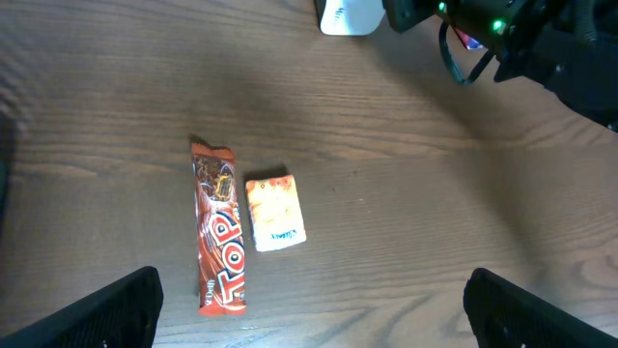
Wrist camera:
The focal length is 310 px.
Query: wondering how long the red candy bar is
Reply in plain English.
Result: It measures roughly 0.173m.
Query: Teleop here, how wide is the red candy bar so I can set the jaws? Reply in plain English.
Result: Somewhere near 0.042m.
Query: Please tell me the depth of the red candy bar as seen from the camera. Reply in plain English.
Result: Around 0.322m.
